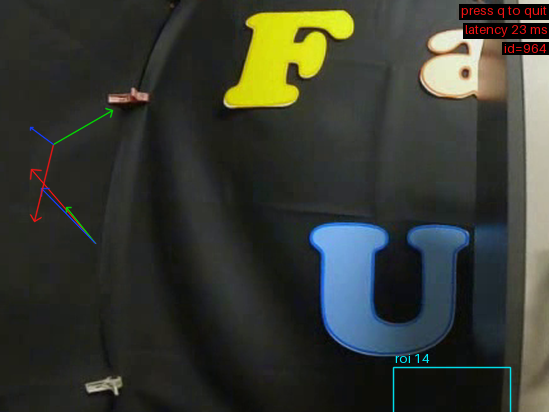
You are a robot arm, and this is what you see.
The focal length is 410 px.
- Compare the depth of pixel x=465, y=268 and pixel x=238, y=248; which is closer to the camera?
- Pixel x=465, y=268.
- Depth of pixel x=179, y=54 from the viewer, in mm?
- About 1032 millimetres.
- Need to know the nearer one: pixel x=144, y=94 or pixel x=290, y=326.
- Pixel x=290, y=326.
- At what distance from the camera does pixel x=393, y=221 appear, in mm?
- About 801 millimetres.
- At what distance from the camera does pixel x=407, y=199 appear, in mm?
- About 804 millimetres.
